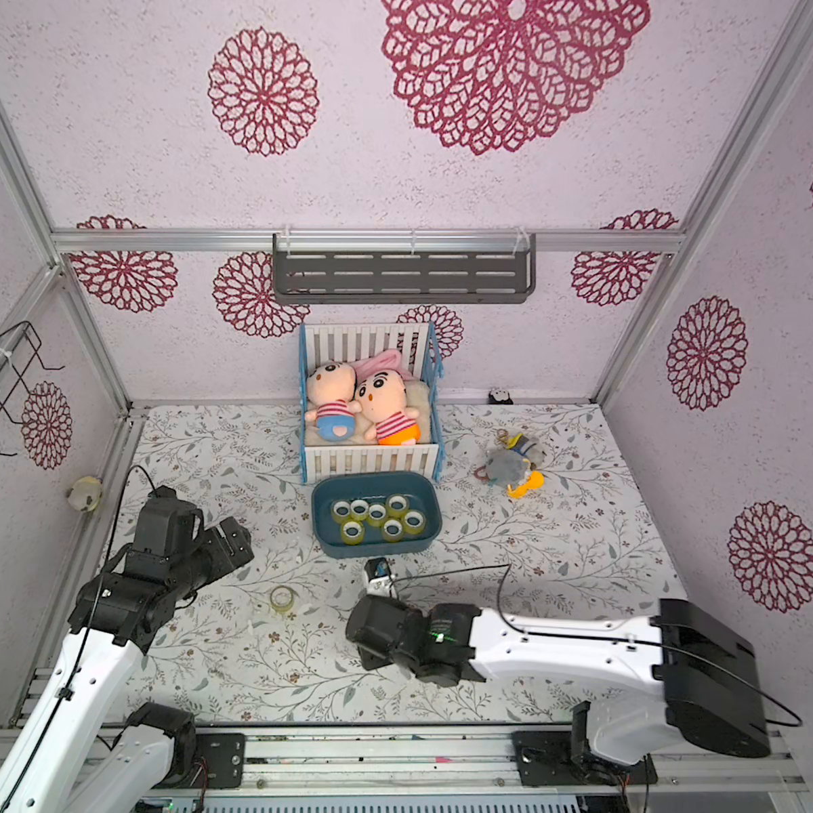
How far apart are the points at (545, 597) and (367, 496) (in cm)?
38.9
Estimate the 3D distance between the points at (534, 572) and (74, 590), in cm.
87.4
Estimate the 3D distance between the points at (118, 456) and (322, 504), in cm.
50.2
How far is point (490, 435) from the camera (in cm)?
118.1
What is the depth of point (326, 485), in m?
1.016
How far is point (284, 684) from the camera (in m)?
0.832
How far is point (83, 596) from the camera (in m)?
0.505
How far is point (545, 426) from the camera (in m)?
1.201
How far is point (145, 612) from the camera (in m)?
0.500
